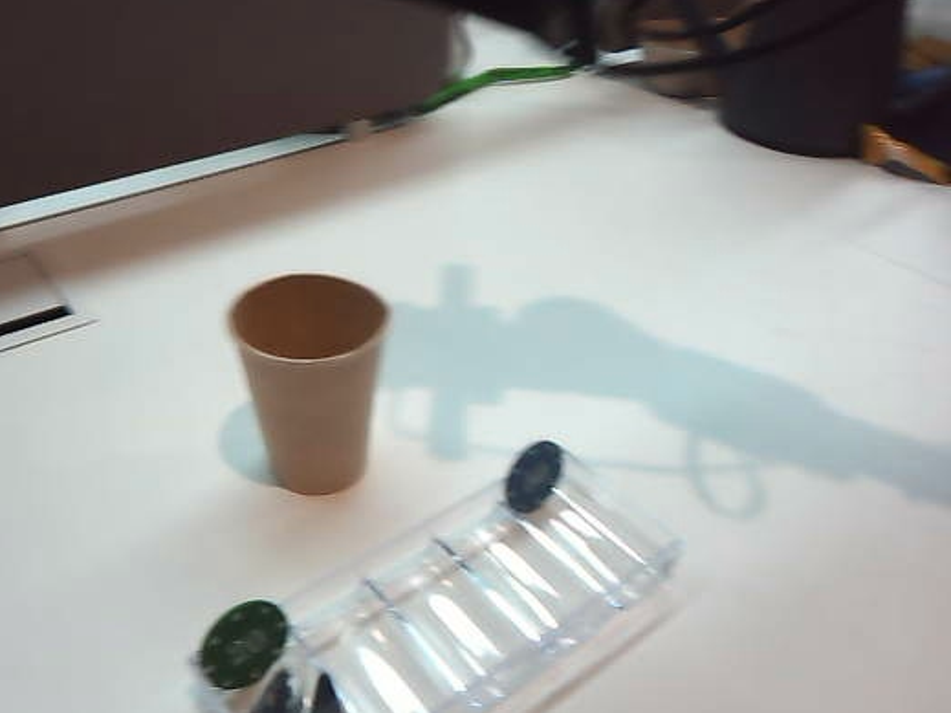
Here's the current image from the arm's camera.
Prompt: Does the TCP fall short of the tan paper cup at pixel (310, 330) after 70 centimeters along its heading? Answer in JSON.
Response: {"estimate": false}

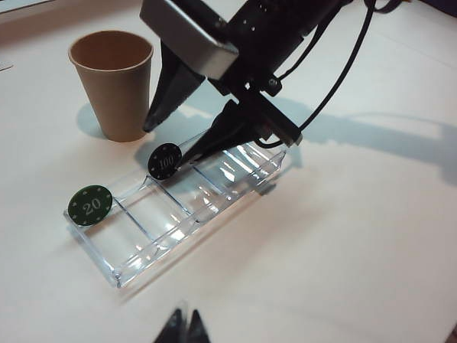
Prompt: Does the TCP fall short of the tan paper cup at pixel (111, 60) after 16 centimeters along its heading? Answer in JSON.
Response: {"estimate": true}

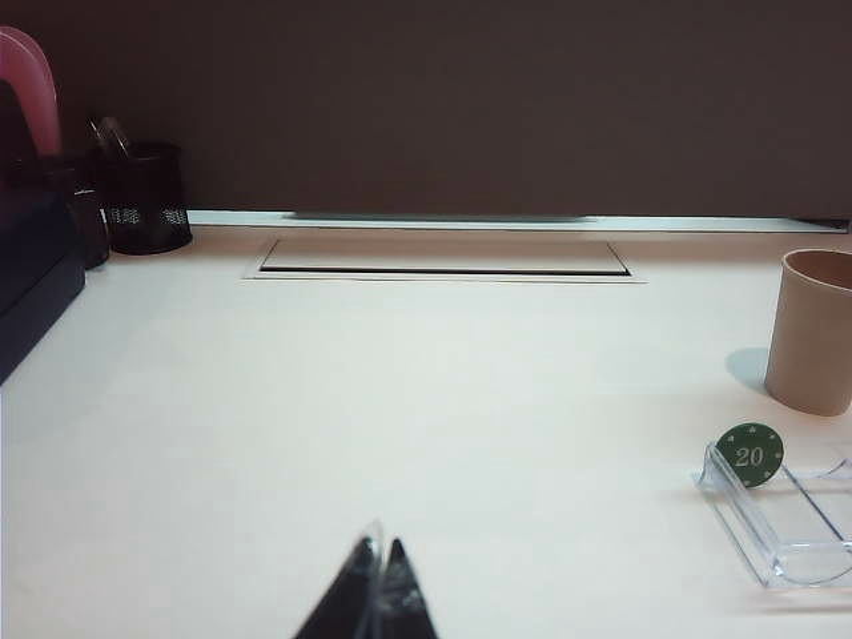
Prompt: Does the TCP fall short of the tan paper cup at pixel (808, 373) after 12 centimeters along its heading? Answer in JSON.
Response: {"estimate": true}

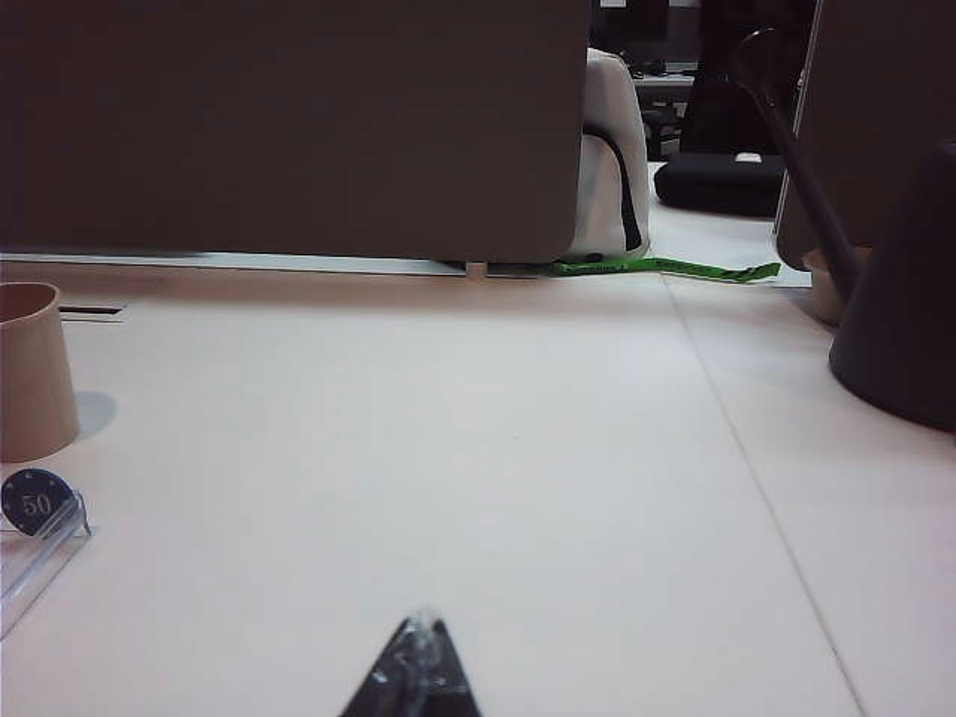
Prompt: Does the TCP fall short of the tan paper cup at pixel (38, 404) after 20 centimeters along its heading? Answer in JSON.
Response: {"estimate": true}

